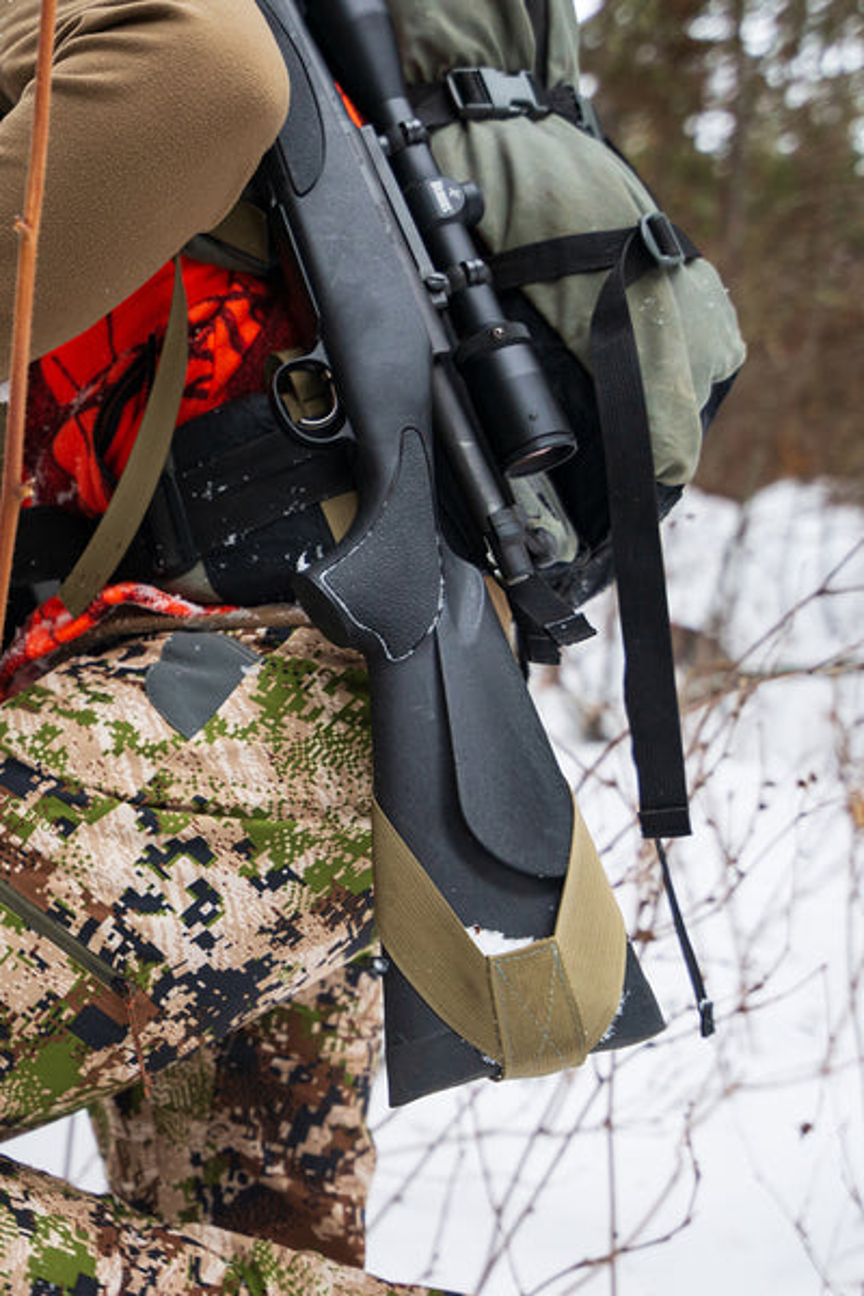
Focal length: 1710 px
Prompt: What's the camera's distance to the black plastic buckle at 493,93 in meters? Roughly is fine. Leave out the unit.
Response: 0.94

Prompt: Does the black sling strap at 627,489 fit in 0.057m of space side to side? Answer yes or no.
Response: yes

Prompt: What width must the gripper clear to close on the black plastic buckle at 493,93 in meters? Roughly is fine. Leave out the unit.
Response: 0.03

